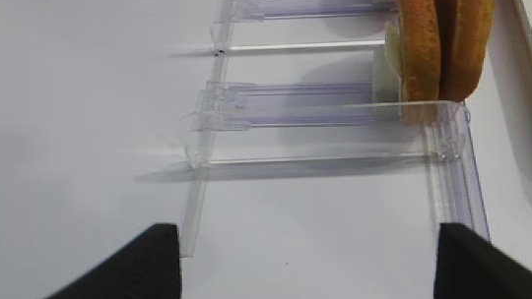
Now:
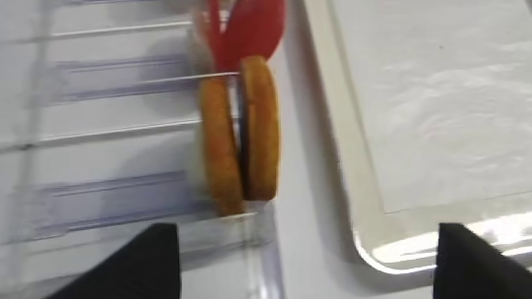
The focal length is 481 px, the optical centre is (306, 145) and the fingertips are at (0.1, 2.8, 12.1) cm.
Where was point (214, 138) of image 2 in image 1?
[414, 5]
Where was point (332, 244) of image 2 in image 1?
out of view
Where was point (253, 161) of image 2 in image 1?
[459, 33]
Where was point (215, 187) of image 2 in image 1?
[411, 61]
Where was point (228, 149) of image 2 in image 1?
[430, 17]
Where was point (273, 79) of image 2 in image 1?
out of view
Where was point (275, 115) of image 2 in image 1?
out of view
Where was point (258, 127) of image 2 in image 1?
out of view
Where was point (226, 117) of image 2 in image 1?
out of view
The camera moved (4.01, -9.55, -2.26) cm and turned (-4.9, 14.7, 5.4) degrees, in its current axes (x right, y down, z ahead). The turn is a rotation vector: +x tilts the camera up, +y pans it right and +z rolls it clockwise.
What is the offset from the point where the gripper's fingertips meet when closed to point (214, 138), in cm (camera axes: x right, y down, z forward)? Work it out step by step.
Match in image 1: (414, 5)
Lens distortion: small
Without the rotation = (414, 5) rotated by (4.9, -14.7, -5.4) degrees = (275, -41)
Parallax in y = -41 - 138 = -179 px
Pixels from centre = -41 - 145 = -186 px
Depth = (focal length * move down - pixels from centre * move ahead) / parallax = (481 * (-9.55) - (-186) * (-2.26)) / (-179) = (-4593.55 - 420.36) / (-179) = -5013.91 / (-179) = 28.0 cm
Right of the camera = (x - centre x) * depth / focal length = (214 - 306) * 28.0 / 481 = -5.4 cm
Down from the camera = (y - centre y) * depth / focal length = (138 - 145) * 28.0 / 481 = -0.4 cm
Offset = (right, down, depth) - fingertips = (-5.4, -0.4, 28.0) - (0.1, 2.8, 12.1) = (-5.5, -3.2, 15.9) cm
Would the fingertips close on that exact spot? no
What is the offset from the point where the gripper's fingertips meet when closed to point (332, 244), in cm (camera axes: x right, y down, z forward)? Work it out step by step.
Match in image 1: out of view, so can't triangulate
Depth ≈ 35.9 cm
Right of the camera = (x - centre x) * depth / focal length = (332 - 306) * 35.9 / 481 = 1.9 cm
Down from the camera = (y - centre y) * depth / focal length = (244 - 145) * 35.9 / 481 = 7.4 cm
Offset = (right, down, depth) - fingertips = (1.9, 7.4, 35.9) - (0.1, 2.8, 12.1) = (1.8, 4.6, 23.8) cm
Would the fingertips close on that exact spot? no
